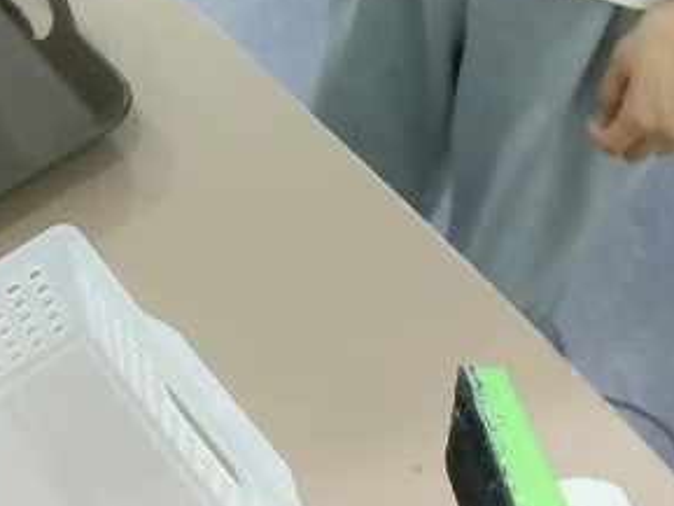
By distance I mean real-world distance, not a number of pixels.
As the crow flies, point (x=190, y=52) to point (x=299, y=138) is 9.3 cm.
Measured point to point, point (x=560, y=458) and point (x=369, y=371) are 10.2 cm apart.
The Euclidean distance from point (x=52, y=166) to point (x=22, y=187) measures 3.0 cm.
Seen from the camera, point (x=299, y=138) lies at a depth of 47.4 cm.
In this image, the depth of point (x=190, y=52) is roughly 50.0 cm.
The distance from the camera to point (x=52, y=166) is 42.2 cm.
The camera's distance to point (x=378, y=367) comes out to 40.7 cm.
